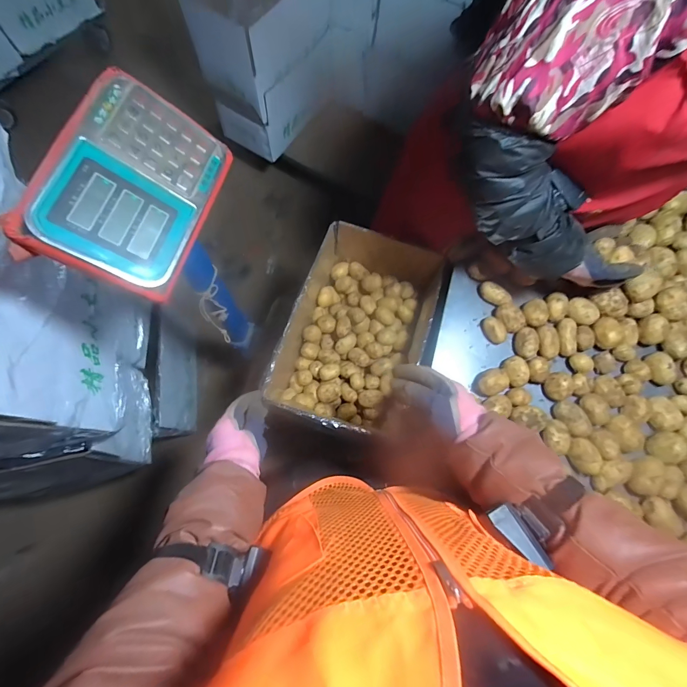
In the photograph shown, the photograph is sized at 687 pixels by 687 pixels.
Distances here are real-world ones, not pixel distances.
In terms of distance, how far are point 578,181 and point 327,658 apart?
0.602 metres

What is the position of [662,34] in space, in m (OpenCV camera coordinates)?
(0.276, -0.268, 0.307)

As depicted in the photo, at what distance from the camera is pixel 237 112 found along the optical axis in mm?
1228

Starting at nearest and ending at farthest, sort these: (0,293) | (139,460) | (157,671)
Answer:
(157,671)
(0,293)
(139,460)

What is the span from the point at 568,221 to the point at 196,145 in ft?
1.727

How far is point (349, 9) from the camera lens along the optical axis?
1135mm

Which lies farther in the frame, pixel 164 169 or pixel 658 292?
pixel 658 292

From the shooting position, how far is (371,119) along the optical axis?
1.407 m

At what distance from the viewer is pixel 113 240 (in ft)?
1.319

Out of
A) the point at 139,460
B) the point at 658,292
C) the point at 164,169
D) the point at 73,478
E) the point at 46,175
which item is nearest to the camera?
the point at 46,175

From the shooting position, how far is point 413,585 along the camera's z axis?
0.755 feet

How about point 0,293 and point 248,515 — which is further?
point 0,293

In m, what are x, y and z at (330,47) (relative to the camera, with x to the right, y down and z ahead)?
(-0.046, -1.027, 1.228)

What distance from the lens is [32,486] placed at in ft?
3.220

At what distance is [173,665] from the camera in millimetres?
276

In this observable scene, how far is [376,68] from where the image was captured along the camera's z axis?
1.258 meters

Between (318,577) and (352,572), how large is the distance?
0.027m

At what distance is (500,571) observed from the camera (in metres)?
0.247

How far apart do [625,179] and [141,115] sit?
60.5 cm

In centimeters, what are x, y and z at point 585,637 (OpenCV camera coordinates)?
(12.3, 15.0, 18.0)

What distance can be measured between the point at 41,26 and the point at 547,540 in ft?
8.029

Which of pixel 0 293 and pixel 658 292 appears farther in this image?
pixel 658 292

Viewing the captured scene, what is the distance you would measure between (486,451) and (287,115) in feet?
4.396
